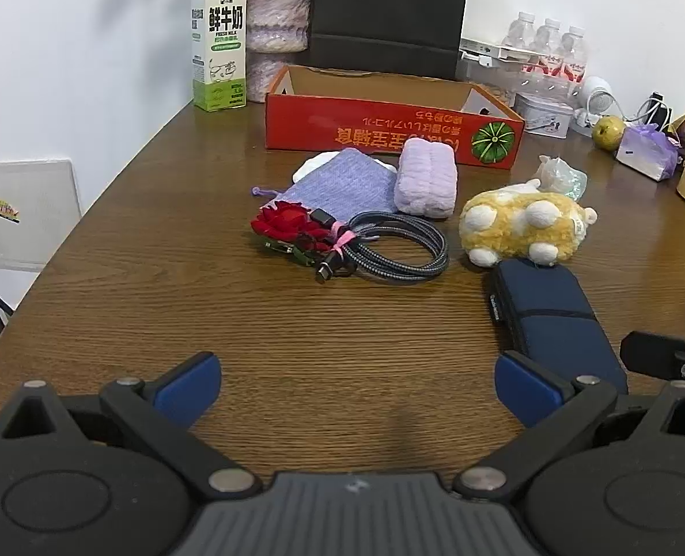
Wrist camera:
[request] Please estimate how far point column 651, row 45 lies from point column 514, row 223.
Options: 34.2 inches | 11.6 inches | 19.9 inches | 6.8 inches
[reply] 34.2 inches
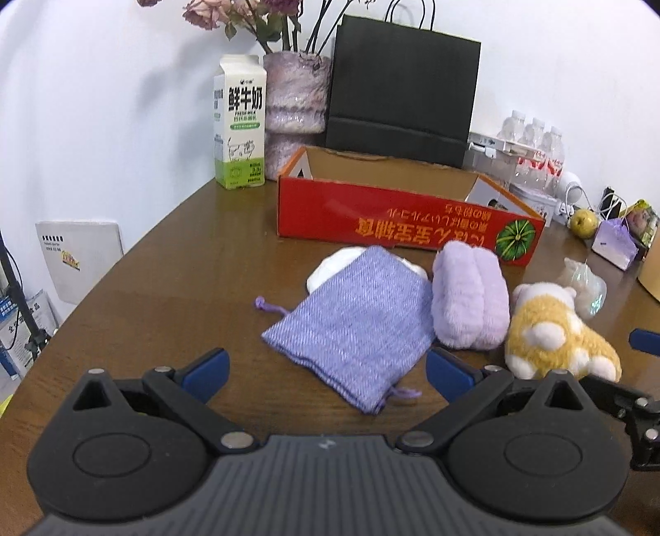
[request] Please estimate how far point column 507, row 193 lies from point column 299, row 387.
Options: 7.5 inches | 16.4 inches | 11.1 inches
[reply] 16.4 inches
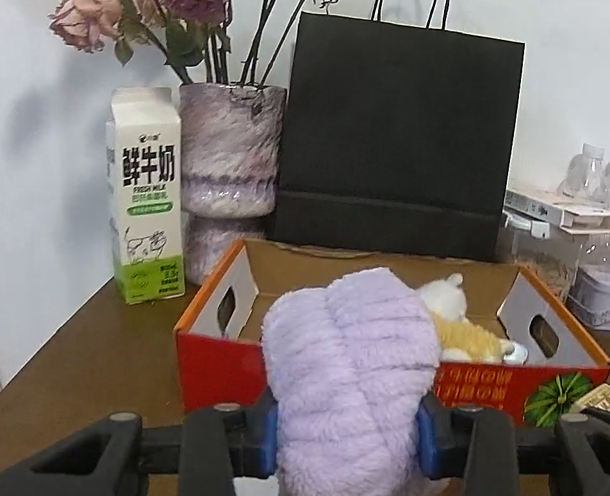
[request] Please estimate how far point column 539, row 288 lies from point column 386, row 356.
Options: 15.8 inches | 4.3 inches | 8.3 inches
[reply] 15.8 inches
